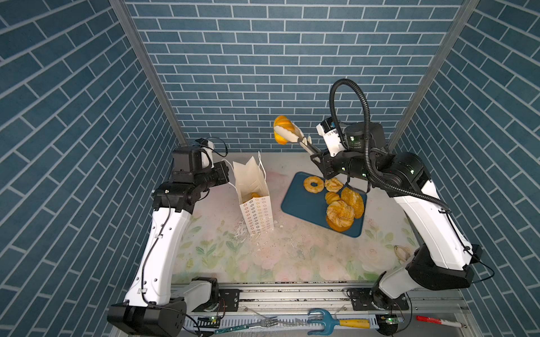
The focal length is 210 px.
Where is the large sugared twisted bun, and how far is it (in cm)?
(340, 216), 91.7 cm
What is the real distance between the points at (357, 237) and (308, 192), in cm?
30.5
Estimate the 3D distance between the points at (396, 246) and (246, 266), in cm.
62.8
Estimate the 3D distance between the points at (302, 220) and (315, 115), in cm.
53.3
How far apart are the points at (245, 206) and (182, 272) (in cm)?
39.8
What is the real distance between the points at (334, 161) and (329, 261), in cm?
52.3
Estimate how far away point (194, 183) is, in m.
0.508
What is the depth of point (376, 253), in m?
0.870
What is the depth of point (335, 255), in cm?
86.1
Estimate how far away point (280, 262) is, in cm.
84.5
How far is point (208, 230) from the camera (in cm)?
93.2
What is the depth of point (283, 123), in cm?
67.2
